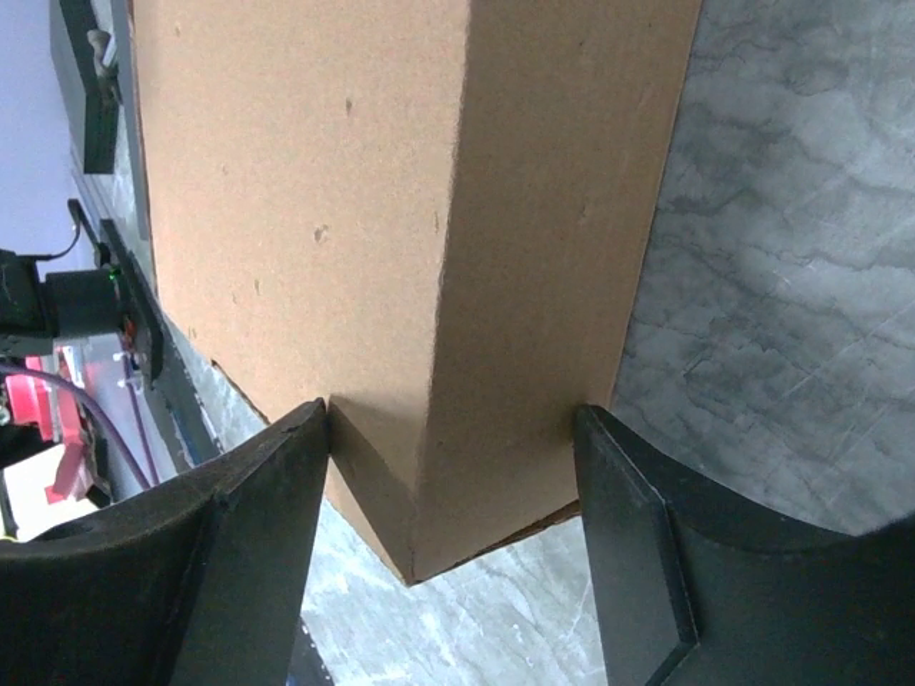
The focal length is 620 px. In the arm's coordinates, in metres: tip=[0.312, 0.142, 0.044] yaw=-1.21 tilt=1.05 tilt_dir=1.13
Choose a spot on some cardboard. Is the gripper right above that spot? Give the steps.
Cardboard: at (408, 146)
Going straight down, the gripper lands at: (456, 418)
Error right in the picture ≈ 0.021 m, ignoring height (the point only appears left of the landing spot because of the viewpoint)
Error up in the picture ≈ 0.059 m
Picture right, in the arm's axes = (cos(yaw), sin(yaw)) = (cos(-1.21), sin(-1.21)) = (0.353, -0.936)
Picture up, in the arm's axes = (-sin(yaw), cos(yaw)) = (0.936, 0.353)
Move = error right × picture right + error up × picture up = 0.021 × (0.353, -0.936) + 0.059 × (0.936, 0.353) = (0.063, 0.001) m
Target = tip + move = (0.312, 0.142) + (0.063, 0.001) = (0.375, 0.143) m
Length of the move = √(0.063² + 0.001²) = 0.063 m
Lined up (within 0.02 m)? 0.063 ≥ 0.02, so no
